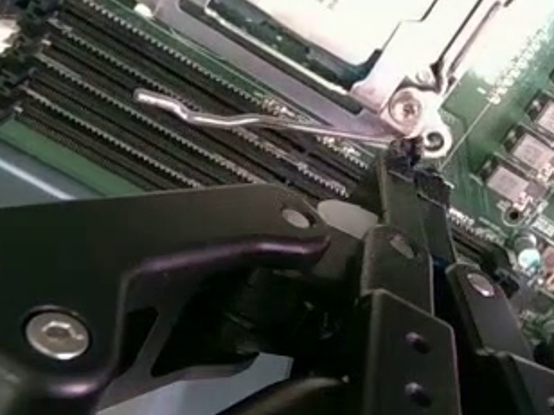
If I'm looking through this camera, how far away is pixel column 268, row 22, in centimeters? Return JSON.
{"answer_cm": 17.6}
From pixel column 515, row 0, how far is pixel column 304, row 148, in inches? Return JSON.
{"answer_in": 2.5}
